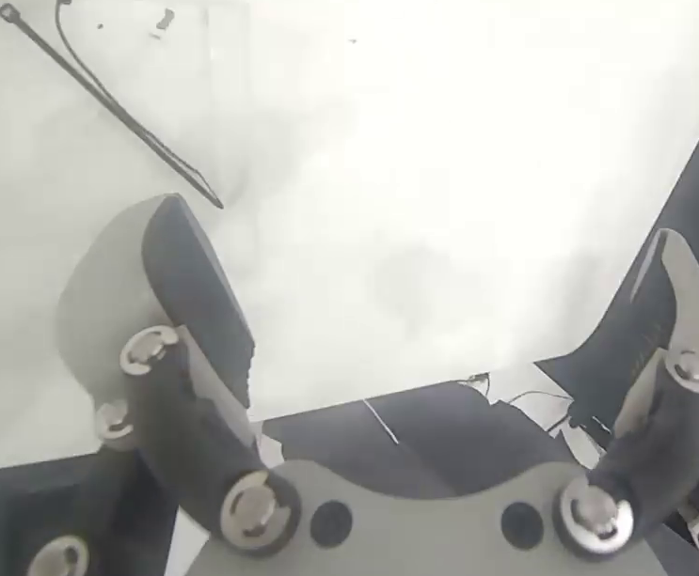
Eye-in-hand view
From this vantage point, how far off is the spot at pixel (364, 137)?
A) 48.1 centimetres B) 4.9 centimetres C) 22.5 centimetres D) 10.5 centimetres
C

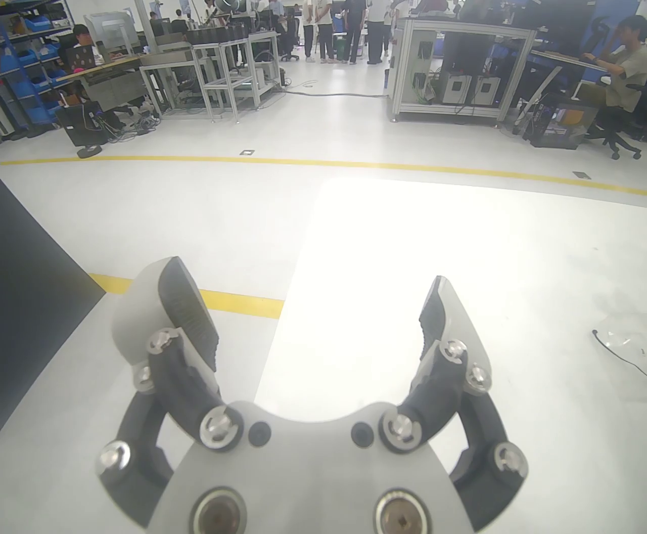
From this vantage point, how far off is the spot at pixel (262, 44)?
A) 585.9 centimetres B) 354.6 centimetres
B

